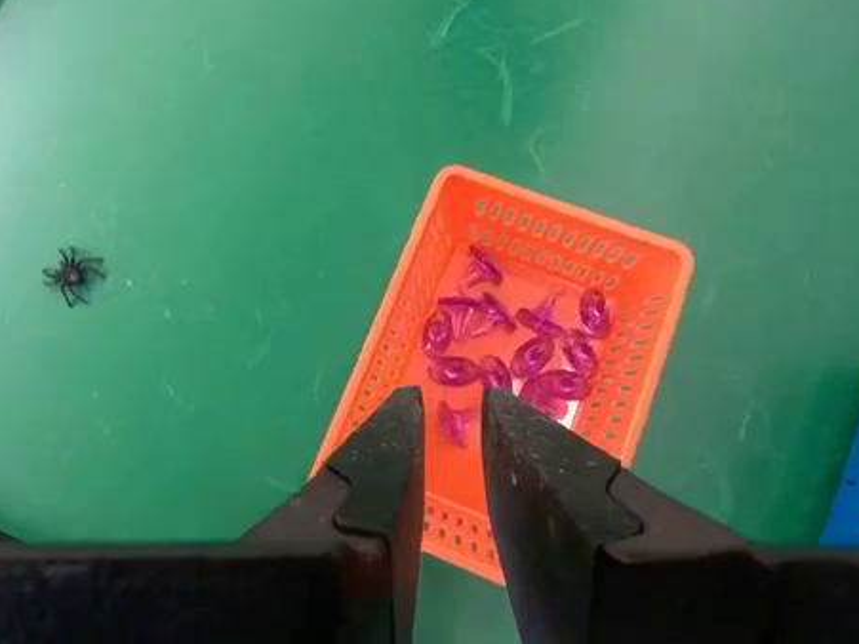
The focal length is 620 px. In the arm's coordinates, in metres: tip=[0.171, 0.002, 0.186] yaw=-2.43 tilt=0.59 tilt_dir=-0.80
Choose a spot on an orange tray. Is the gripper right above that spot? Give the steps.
Orange tray: pixel (517, 370)
Where the gripper would land: (434, 442)
Error right in the picture ≈ 0.039 m
Error up in the picture ≈ 0.033 m
Picture right, in the arm's axes = (cos(yaw), sin(yaw)) = (cos(-2.43), sin(-2.43)) = (-0.757, -0.653)
Picture up, in the arm's axes = (-sin(yaw), cos(yaw)) = (0.653, -0.757)
Move = error right × picture right + error up × picture up = 0.039 × (-0.757, -0.653) + 0.033 × (0.653, -0.757) = (-0.008, -0.050) m
Target = tip + move = (0.171, 0.002) + (-0.008, -0.050) = (0.163, -0.048) m
Distance to move = √((-0.008)² + (-0.050)²) = 0.051 m
Lined up (within 0.02 m)? 0.051 ≥ 0.02, so no
